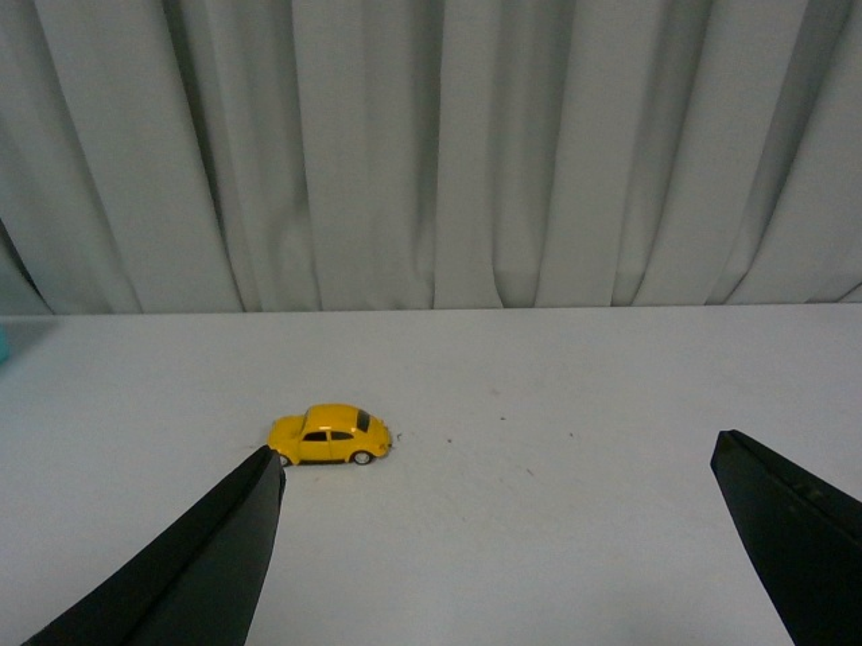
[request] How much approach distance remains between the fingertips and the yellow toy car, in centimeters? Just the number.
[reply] 24.8
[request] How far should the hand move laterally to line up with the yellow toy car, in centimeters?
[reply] 8.6 to the left
